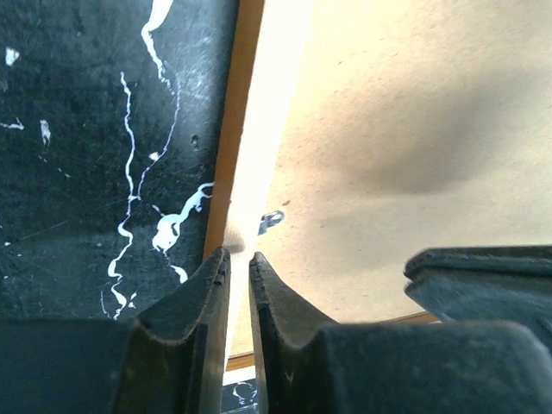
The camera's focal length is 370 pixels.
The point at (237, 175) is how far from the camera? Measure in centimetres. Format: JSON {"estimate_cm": 13.8}
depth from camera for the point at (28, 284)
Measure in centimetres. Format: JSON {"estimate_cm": 14.6}
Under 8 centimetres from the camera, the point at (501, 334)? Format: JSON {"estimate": true}
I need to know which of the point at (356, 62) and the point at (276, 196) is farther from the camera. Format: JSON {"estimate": "point at (276, 196)"}
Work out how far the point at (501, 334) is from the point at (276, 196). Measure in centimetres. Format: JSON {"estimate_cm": 12.9}
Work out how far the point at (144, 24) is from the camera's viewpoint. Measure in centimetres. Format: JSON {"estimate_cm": 11.0}
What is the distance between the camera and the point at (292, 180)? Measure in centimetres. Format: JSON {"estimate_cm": 15.9}
